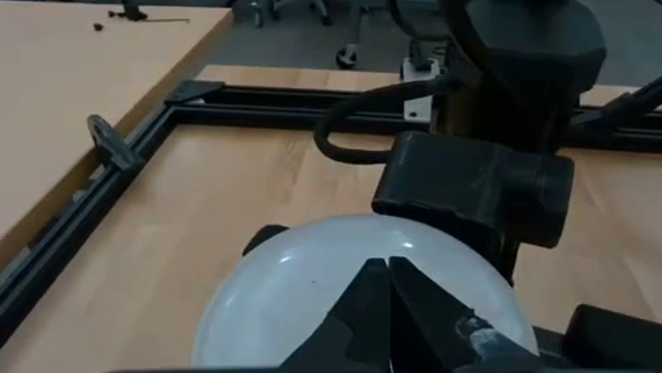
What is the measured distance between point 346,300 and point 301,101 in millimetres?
475

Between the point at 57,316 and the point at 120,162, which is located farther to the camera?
the point at 120,162

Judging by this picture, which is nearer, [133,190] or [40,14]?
[133,190]

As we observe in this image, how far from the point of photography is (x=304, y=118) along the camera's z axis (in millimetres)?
505

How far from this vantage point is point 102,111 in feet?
1.72

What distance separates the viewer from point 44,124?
503mm

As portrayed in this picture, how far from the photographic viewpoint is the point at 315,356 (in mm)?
60

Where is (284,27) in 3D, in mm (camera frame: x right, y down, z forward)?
(-275, -943, 2653)

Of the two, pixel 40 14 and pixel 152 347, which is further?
pixel 40 14

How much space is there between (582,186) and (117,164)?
1.499 ft

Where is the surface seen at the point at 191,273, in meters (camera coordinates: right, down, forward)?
(-0.107, 0.068, 0.342)

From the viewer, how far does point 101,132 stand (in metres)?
0.46

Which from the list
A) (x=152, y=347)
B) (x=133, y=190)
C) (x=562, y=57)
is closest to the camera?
(x=562, y=57)

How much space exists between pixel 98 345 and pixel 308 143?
276mm

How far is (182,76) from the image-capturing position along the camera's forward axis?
64.8cm

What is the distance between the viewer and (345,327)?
2.70 inches

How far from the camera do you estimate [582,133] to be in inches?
18.92

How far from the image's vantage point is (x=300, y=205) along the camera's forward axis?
1.325 feet

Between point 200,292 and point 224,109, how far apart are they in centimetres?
26.2

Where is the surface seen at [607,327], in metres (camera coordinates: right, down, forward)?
(0.095, 0.049, 0.145)

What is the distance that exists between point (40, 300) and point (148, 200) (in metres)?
0.12

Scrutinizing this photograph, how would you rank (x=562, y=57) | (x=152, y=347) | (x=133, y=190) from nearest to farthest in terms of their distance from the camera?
(x=562, y=57), (x=152, y=347), (x=133, y=190)

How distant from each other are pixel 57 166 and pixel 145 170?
84 mm
